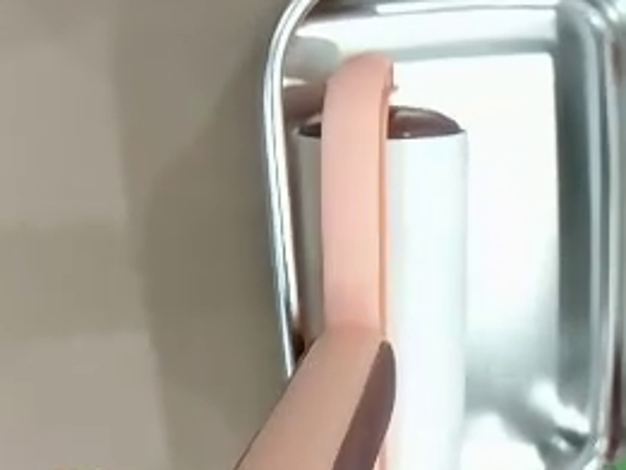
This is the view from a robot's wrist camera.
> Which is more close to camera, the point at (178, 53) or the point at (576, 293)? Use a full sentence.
For the point at (178, 53) versus the point at (576, 293), closer to the camera is the point at (178, 53).
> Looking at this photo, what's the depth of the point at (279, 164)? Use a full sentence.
The photo places the point at (279, 164) at a depth of 178 mm.
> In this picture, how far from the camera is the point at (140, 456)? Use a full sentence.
The range from the camera to the point at (140, 456) is 245 mm.
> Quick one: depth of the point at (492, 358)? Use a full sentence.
The point at (492, 358) sits 265 mm from the camera.
